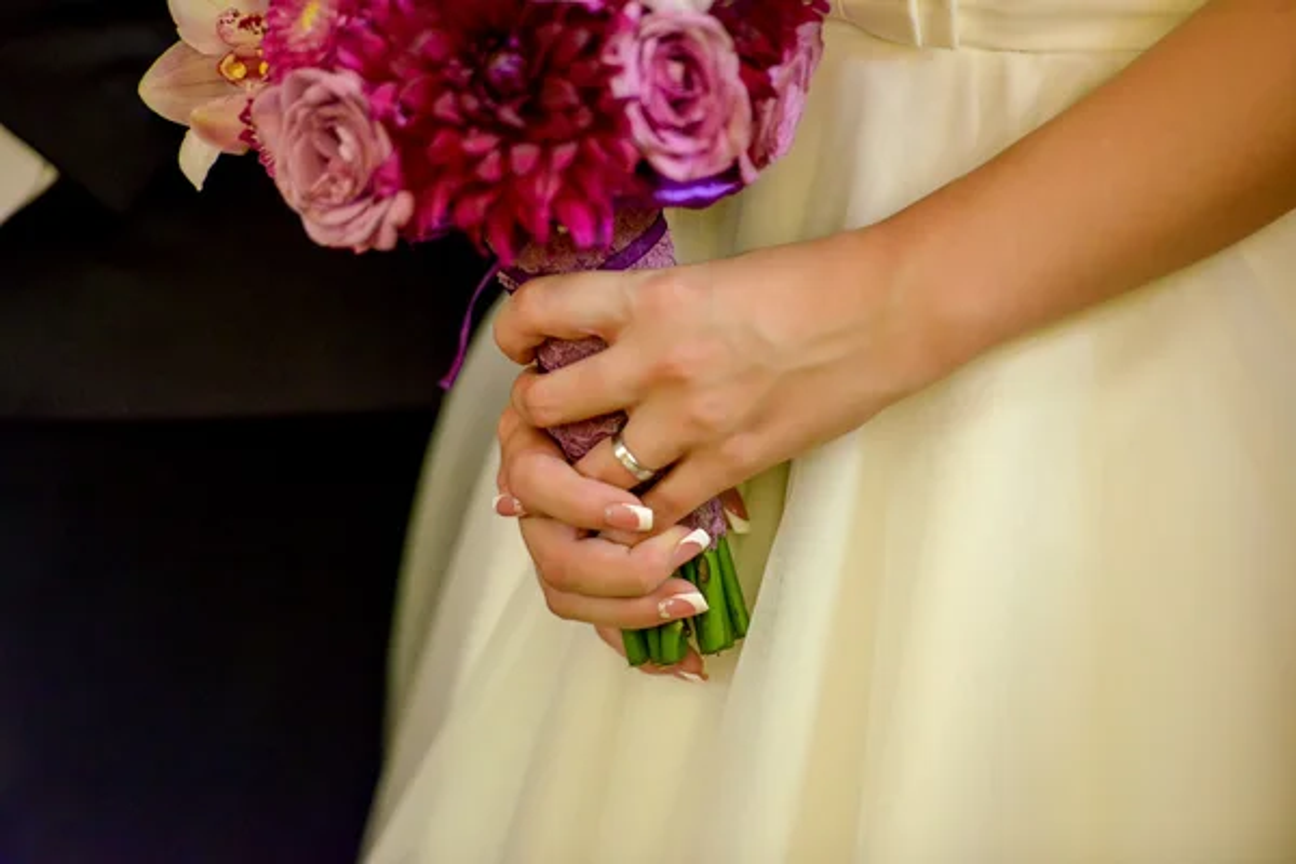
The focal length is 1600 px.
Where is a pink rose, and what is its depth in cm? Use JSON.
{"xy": [331, 158], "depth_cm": 51.0}
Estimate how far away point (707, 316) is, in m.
0.564
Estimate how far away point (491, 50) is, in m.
0.506
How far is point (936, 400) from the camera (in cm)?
59.1
